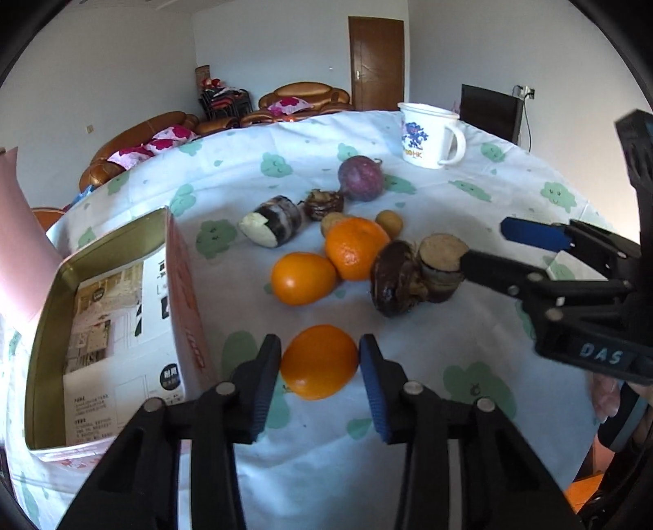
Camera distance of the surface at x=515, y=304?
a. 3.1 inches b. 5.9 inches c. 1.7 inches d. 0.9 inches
b
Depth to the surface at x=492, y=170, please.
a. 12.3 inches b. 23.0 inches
a
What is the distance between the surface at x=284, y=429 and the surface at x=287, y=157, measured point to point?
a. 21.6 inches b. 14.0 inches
b
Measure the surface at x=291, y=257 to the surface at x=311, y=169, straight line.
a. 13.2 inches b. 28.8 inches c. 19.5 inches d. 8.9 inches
d
